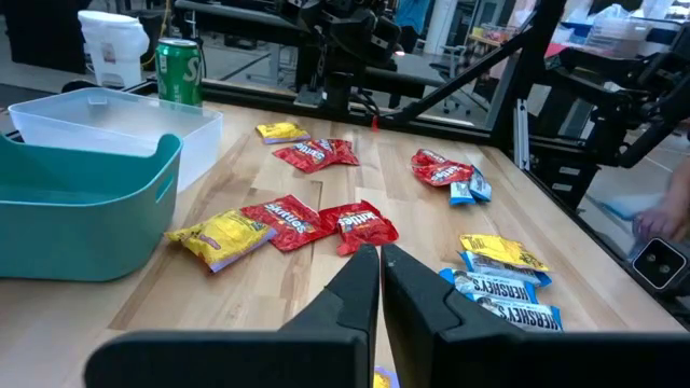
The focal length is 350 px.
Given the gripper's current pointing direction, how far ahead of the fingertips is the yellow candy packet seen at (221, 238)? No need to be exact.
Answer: Estimated 18 cm.
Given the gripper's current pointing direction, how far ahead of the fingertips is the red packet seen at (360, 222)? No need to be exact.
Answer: Estimated 25 cm.
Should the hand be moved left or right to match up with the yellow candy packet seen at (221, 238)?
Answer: My answer: left.
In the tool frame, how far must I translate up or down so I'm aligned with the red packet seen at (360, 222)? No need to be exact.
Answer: You'd move 10 cm down.
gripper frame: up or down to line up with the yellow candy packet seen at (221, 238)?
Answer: You'd move down.
